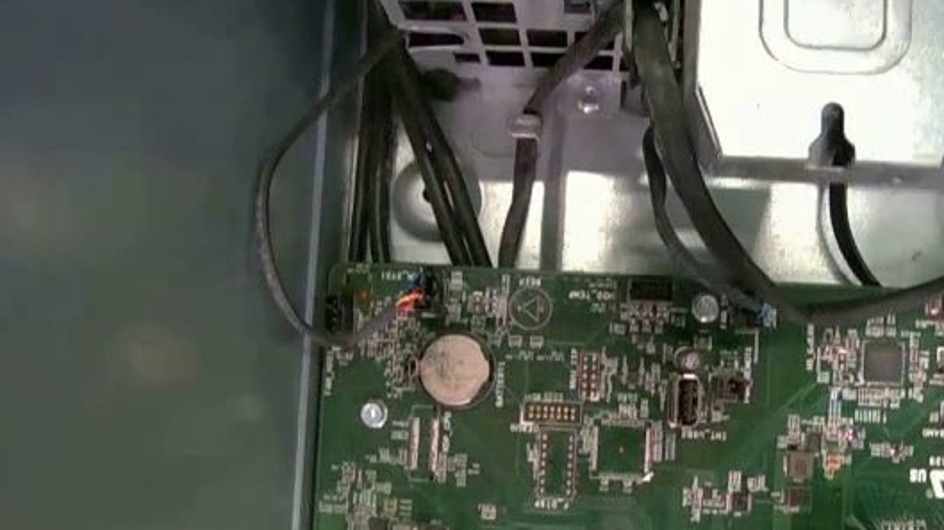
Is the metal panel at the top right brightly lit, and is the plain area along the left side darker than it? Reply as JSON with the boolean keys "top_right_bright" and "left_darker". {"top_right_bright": true, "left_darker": true}
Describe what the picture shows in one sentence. A green circuit board with a round silver coin battery sits in a metal case, with dark cables running above and across it.
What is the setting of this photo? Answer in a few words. Inside an open computer case
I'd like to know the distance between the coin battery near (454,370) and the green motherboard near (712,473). 7.9 centimetres
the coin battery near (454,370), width 2.0 centimetres
